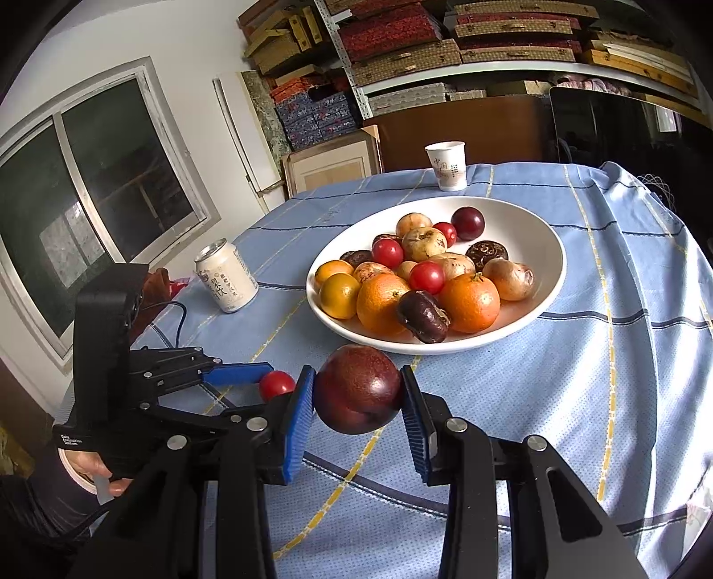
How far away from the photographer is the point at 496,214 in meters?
0.289

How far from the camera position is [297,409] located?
8.6 centimetres

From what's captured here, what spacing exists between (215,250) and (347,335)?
234 mm

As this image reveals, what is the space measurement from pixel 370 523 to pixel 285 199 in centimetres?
181.1

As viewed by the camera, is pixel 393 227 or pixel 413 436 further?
pixel 393 227

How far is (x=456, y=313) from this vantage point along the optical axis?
177 millimetres

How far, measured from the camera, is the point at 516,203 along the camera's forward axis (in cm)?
34.4

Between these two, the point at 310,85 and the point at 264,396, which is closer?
the point at 264,396

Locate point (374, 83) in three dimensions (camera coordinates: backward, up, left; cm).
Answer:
(-102.6, 108.2, -8.0)

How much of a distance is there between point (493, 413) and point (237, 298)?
1.057 feet

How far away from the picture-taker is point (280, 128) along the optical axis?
147.6 cm

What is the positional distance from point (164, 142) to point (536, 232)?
1.640 m

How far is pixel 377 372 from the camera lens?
0.361 ft

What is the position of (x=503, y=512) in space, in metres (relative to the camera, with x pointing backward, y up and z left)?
(-0.100, -0.113, -0.078)

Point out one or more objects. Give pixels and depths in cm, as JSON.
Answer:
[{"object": "round dark red plum-like fruit", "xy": [358, 389], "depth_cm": 10.6}]

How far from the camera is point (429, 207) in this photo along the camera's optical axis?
0.341 meters

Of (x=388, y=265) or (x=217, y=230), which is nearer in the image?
(x=388, y=265)

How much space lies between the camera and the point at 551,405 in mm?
135
